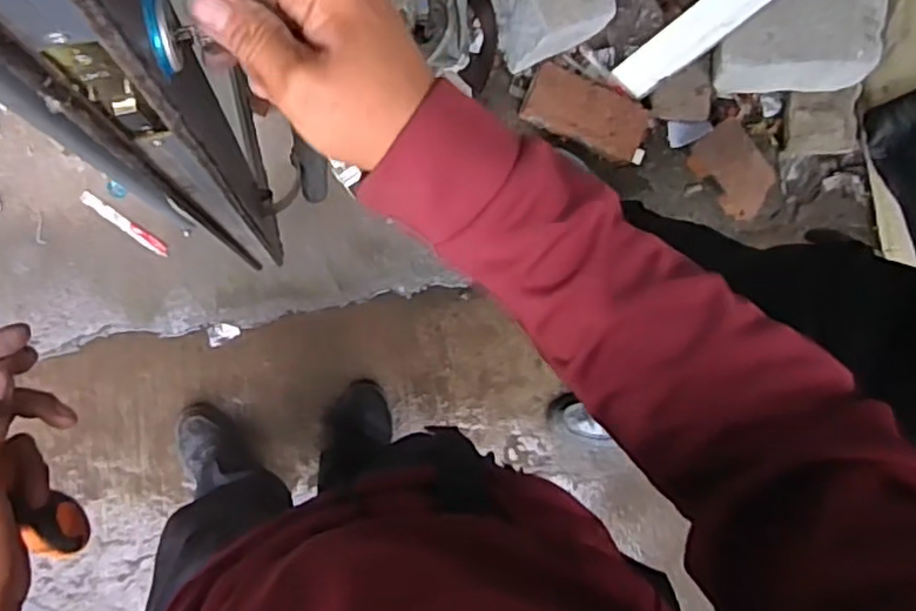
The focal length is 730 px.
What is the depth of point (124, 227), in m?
1.127
